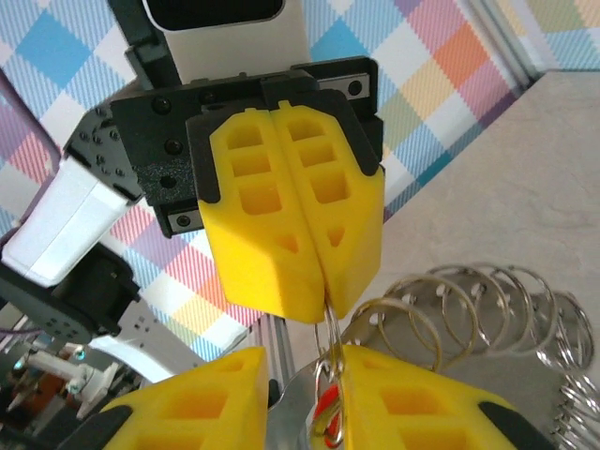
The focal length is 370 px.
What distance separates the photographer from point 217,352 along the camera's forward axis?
89.9cm

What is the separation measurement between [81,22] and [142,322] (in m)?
0.52

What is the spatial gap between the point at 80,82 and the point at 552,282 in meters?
0.78

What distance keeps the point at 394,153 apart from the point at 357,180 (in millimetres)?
714

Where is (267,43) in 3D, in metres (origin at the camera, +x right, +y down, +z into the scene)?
(-0.010, -0.065, 0.130)

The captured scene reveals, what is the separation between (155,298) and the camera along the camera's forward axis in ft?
2.69

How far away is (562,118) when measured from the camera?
22.72 inches

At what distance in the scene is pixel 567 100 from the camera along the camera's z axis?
0.59m

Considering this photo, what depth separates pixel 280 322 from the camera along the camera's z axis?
81.9 cm

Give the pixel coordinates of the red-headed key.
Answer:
(323,411)

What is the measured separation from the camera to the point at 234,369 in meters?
0.08

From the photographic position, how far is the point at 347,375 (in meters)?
0.08

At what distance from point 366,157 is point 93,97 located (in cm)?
70.0

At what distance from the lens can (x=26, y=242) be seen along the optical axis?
1.055 feet

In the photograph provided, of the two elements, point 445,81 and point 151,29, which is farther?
point 445,81

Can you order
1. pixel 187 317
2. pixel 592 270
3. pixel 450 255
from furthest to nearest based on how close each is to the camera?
pixel 187 317, pixel 450 255, pixel 592 270

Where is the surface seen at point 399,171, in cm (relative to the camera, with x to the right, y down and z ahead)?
(22.3, -11.8, 78.9)

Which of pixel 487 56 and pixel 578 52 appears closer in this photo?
pixel 578 52
